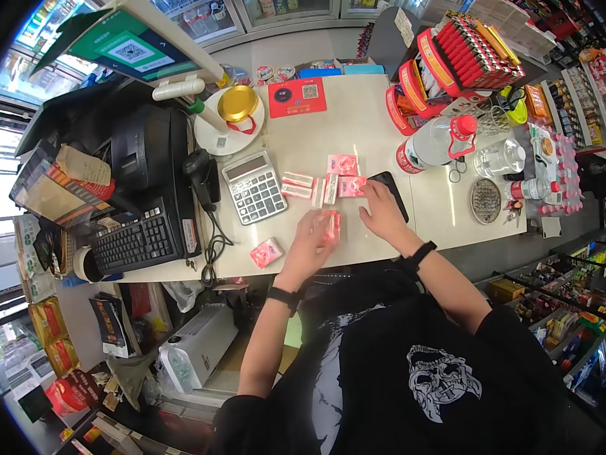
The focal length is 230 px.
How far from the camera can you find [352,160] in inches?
22.59

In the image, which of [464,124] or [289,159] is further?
[289,159]

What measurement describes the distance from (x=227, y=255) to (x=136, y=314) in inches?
28.40

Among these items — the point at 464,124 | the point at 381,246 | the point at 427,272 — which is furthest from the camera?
the point at 381,246

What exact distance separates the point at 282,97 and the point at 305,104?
0.237ft

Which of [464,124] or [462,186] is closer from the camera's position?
[464,124]

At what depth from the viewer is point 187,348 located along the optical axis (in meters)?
0.730

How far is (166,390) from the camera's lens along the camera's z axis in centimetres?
63.2

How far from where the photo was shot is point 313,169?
593 mm

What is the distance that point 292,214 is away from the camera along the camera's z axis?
61.6 cm

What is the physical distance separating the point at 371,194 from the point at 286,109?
0.348 m

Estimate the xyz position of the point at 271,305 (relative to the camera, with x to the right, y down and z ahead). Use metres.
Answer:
(-0.063, 0.150, 0.432)

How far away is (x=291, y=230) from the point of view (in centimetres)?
62.0

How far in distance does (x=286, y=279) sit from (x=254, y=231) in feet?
0.691

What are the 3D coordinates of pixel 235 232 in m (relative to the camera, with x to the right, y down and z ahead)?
(-0.186, 0.014, 0.630)

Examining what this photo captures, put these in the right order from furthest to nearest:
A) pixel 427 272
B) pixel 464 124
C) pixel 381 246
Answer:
pixel 381 246 > pixel 427 272 > pixel 464 124

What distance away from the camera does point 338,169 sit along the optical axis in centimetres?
57.8

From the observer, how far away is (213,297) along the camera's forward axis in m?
1.441

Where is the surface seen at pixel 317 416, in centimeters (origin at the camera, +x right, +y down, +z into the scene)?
(1.3, 21.5, 20.2)

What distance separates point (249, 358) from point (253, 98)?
0.635 m

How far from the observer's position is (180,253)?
0.521 meters

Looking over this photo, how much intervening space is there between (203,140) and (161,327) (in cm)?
98.8
